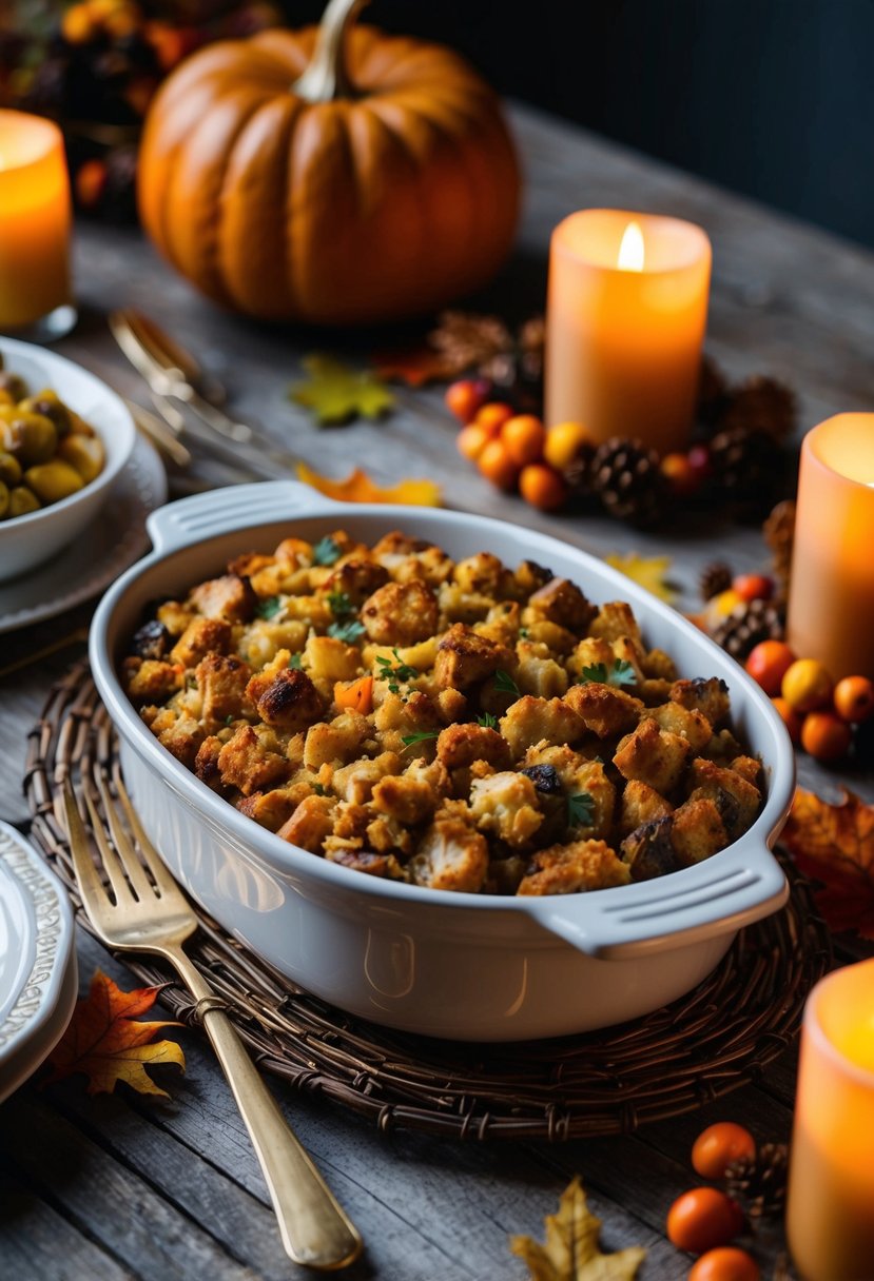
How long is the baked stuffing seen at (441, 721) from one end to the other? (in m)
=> roughly 0.249 metres
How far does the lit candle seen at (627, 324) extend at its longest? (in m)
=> roughly 0.117 metres
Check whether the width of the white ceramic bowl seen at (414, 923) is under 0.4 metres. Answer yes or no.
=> yes
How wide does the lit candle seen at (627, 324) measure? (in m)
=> roughly 0.084 metres
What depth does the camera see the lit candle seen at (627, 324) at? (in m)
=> roughly 1.139 metres
